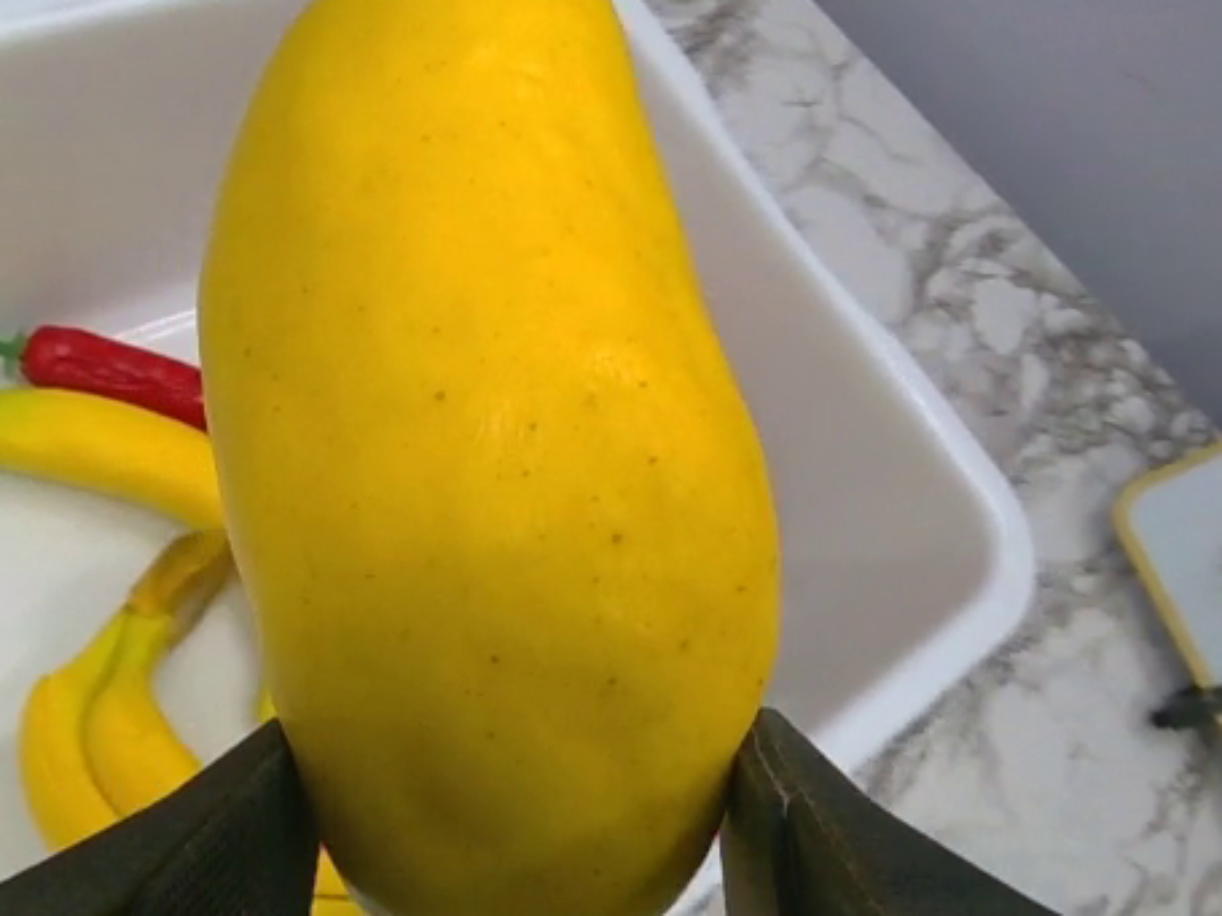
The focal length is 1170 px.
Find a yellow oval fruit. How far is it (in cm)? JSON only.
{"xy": [500, 511], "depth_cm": 11.0}
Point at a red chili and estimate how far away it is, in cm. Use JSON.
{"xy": [73, 358], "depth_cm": 40.9}
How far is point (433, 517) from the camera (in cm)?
11.1
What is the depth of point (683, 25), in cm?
64.1
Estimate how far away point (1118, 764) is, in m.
0.554
